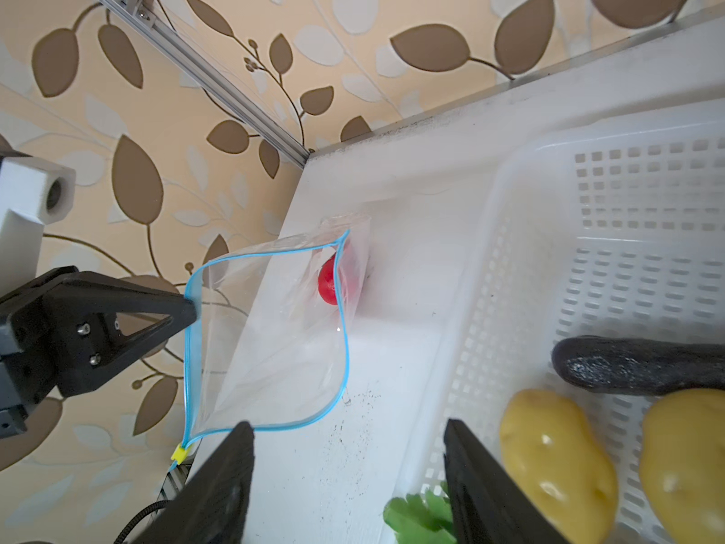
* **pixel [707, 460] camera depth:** 0.176 m.
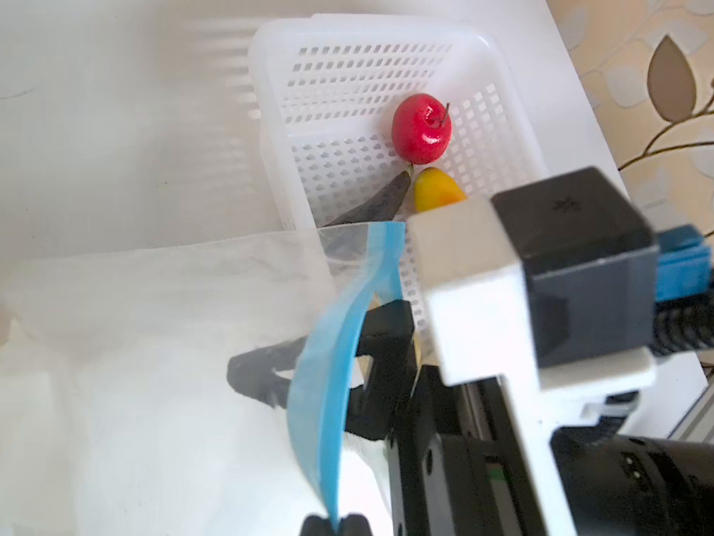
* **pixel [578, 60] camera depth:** 0.772 m.
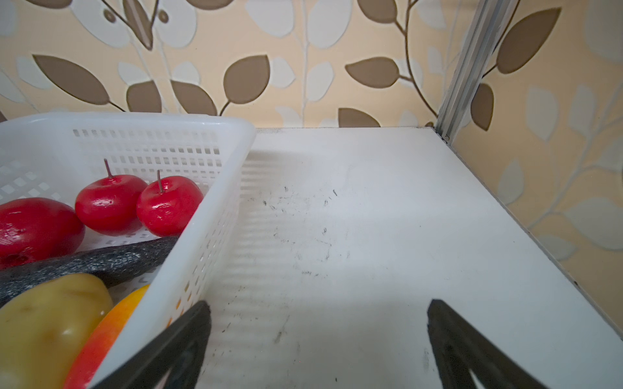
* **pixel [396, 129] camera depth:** 0.459 m.
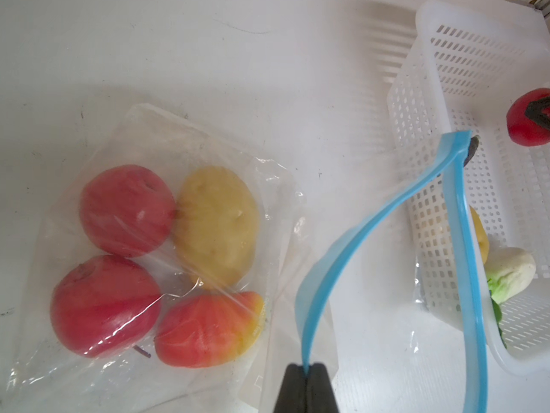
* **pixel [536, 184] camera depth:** 0.367 m.
